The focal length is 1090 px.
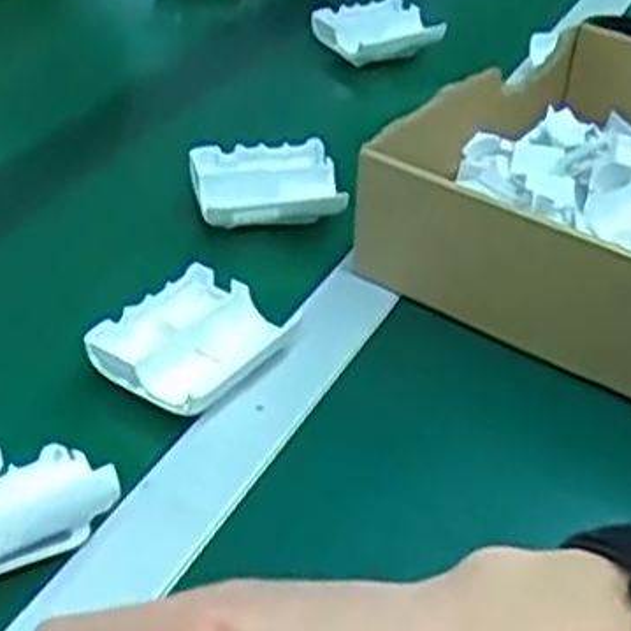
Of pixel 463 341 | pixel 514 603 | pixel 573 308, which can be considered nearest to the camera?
pixel 514 603

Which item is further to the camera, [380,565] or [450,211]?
[380,565]

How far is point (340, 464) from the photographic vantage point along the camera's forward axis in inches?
23.33

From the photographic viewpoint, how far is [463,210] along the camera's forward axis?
1.669 ft

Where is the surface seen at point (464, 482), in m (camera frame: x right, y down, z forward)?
(0.078, 0.087, 0.561)

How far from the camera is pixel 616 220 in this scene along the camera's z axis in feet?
1.985

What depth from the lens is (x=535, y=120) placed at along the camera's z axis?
2.168ft

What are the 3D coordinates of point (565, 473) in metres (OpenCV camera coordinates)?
(0.122, 0.078, 0.529)

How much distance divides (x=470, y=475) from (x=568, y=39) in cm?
29.0

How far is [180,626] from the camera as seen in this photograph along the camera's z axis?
10.48 inches

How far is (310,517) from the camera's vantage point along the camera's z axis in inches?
23.51

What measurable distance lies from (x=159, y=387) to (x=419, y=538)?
0.184 metres

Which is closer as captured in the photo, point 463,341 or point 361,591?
point 361,591

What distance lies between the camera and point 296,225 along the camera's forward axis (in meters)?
0.616

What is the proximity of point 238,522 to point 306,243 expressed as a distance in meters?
0.163

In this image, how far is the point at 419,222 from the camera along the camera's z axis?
52.7 cm

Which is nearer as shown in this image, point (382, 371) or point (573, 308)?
point (573, 308)

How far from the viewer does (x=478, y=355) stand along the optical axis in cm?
54.4

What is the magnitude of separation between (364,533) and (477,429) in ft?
0.297

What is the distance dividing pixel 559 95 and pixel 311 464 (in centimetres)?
27.2

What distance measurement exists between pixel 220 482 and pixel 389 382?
15.8 cm

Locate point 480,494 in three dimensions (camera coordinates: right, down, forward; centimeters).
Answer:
(8.5, 9.3, 55.6)

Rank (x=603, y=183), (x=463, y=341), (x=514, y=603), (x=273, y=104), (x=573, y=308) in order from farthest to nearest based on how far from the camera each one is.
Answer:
(x=273, y=104) > (x=603, y=183) > (x=463, y=341) > (x=573, y=308) > (x=514, y=603)
